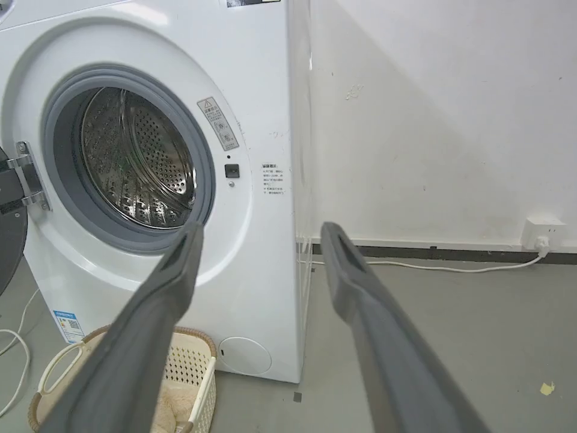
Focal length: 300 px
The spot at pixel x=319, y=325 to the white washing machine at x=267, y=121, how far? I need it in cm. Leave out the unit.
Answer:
60.1
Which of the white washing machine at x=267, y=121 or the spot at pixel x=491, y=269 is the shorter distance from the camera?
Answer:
white washing machine at x=267, y=121
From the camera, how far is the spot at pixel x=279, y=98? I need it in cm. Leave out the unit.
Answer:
38.6
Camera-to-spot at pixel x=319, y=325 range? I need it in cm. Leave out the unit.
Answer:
81.3
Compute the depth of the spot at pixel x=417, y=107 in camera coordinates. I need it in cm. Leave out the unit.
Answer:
86.8
